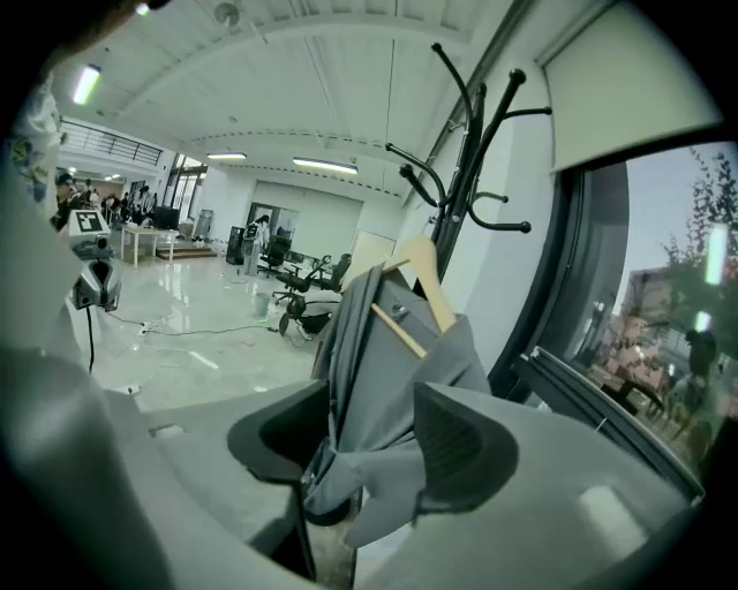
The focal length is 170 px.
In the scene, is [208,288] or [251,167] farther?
[251,167]

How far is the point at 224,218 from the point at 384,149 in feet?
16.185

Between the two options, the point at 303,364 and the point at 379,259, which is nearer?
the point at 303,364

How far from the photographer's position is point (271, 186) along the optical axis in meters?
4.052

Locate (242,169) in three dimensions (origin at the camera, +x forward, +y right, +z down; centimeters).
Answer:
(382.1, -376.9, -367.1)

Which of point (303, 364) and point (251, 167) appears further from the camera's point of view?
point (251, 167)

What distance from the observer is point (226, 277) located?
3.092 meters

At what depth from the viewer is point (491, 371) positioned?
1.730ft

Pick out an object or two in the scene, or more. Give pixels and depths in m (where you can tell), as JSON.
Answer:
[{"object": "hanger", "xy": [427, 288]}, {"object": "robe", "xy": [397, 357], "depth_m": 0.267}]

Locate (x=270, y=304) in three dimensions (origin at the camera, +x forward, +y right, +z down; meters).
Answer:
(2.697, -1.677, 0.186)

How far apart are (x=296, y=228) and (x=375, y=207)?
84.41 inches

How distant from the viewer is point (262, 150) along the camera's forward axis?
2.789m

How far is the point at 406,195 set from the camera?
3.548m

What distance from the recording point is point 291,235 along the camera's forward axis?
4.349 metres

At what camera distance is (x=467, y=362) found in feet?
0.497

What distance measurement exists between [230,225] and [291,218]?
2006 mm

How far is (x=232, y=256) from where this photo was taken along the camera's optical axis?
4.033 metres

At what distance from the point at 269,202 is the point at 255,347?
170.36 inches
